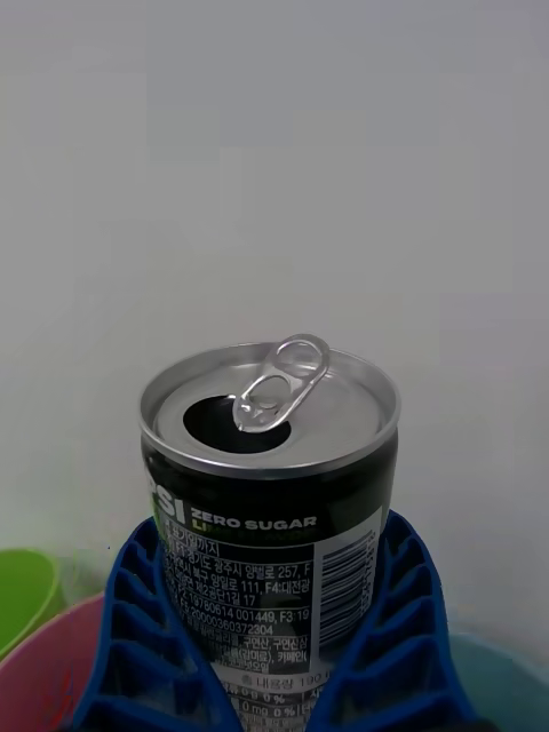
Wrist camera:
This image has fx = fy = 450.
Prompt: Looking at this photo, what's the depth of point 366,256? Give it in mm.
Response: Around 247 millimetres.

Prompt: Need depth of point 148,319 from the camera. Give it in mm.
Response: It's 298 millimetres away.

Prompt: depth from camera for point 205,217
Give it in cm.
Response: I'd say 27.0 centimetres.

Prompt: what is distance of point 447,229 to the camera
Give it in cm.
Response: Close to 22.9 centimetres.

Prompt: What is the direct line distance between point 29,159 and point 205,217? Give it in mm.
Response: 139 millimetres or so.

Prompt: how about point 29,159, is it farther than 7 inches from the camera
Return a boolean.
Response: true

